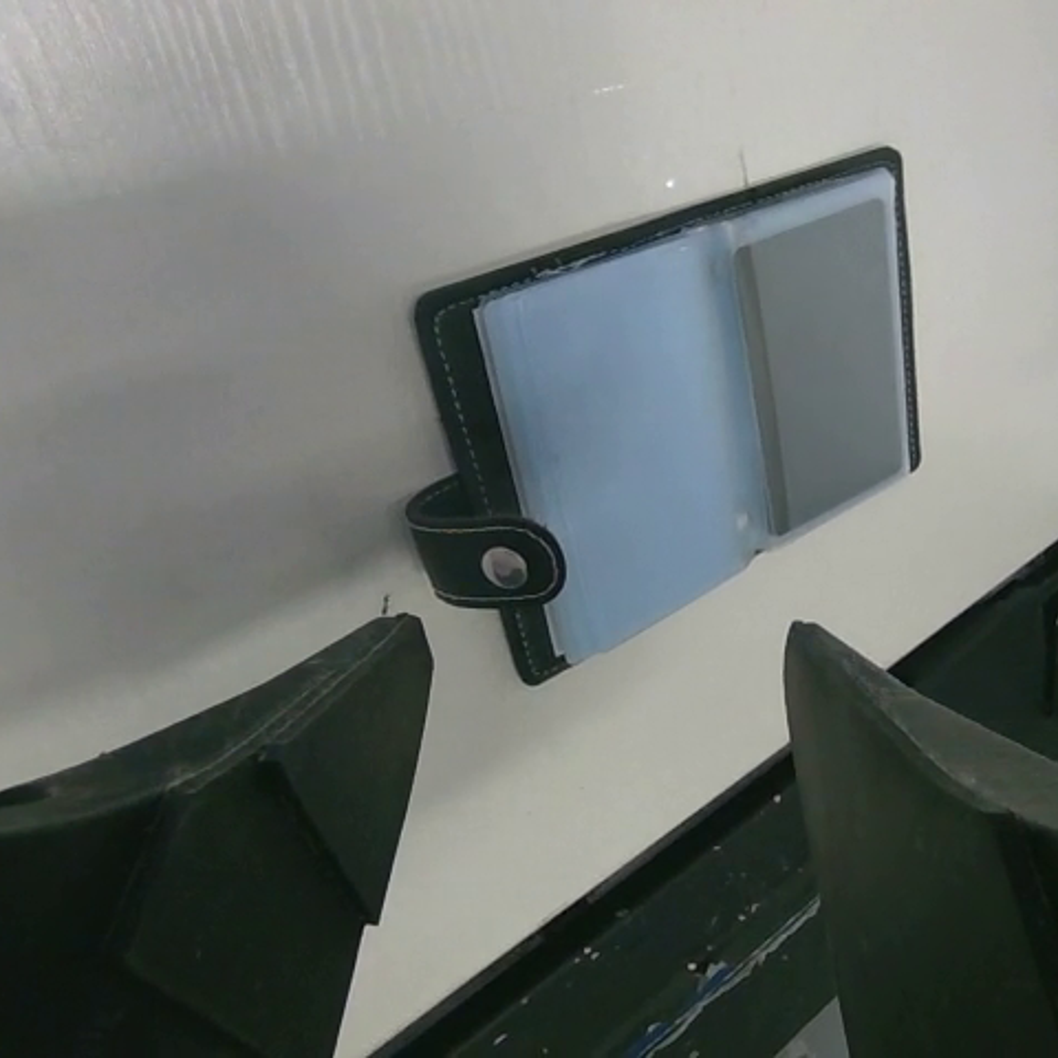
**The card holder width?**
9.9cm

**What's the spatial distance between the grey credit card at pixel column 818, row 285 and the card holder at pixel column 675, row 391?**
5.6cm

